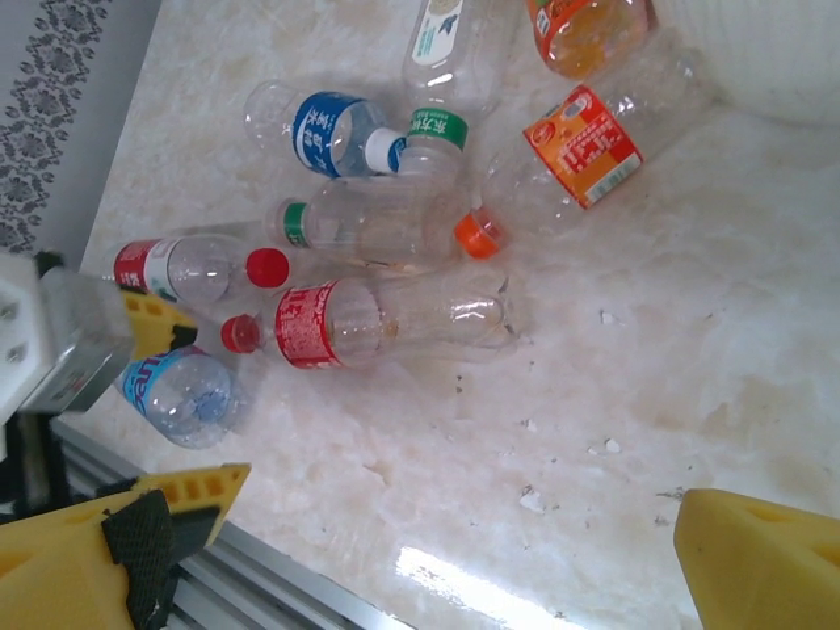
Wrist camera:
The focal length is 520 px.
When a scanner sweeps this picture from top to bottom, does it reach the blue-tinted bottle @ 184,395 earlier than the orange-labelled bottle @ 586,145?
no
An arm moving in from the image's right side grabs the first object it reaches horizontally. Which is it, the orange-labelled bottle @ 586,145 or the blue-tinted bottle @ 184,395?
the orange-labelled bottle
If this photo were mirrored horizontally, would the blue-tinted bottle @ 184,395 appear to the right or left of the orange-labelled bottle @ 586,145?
right
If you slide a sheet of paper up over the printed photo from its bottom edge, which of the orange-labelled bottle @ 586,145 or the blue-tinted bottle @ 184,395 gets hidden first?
the blue-tinted bottle
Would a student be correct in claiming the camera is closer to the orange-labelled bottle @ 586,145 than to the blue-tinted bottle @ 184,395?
yes
